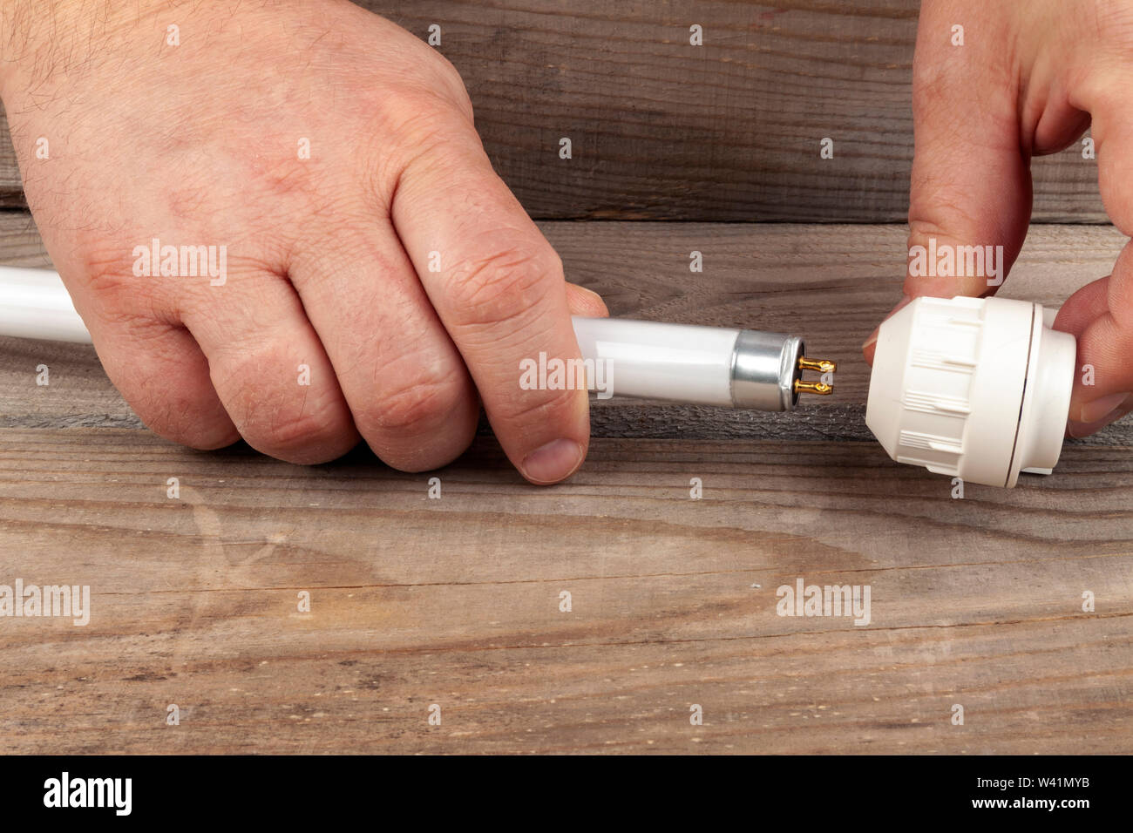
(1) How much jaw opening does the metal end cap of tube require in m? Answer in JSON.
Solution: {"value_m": 0.016}
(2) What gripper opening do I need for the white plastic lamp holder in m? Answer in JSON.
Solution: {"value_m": 0.040}
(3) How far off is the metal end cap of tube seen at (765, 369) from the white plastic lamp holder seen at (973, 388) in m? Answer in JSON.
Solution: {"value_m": 0.043}
